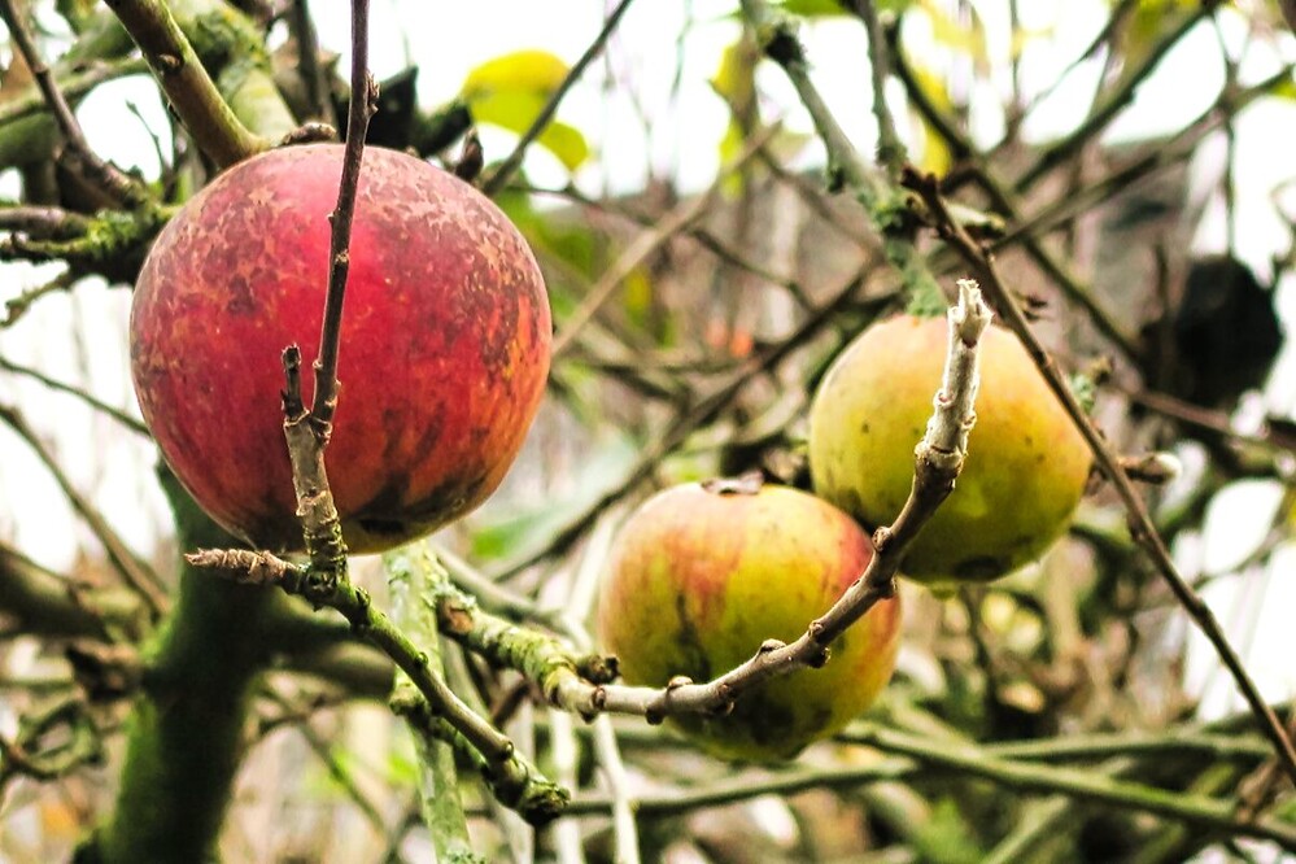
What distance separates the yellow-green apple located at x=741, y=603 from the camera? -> ~46.1 centimetres
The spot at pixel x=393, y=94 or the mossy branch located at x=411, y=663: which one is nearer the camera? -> The mossy branch located at x=411, y=663
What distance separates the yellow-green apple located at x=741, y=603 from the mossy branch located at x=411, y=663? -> ~11.2 centimetres
